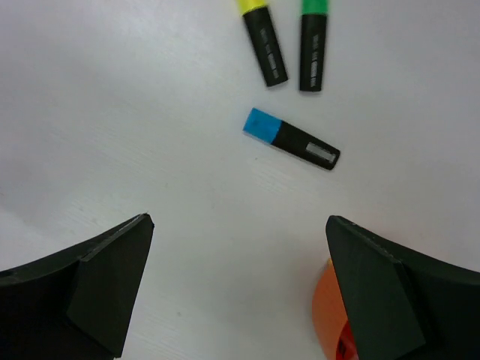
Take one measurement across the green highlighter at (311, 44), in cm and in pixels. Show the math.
Physical span: about 2.5 cm
Opposite edges: (300, 44), (325, 46)
Span in the image = sqrt((325 - 300)^2 + (46 - 44)^2) = 25 px
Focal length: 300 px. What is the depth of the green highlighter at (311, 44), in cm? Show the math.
Depth = focal length * physical span / span in the image = 300 * 2.5 / 25 = 30.0 cm
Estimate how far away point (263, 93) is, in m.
0.309
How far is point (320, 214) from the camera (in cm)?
33.1
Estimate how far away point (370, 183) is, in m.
0.330
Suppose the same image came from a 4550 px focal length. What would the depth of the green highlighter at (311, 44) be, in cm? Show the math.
Depth = focal length * physical span / span in the image = 4550 * 2.5 / 25 = 455.0 cm
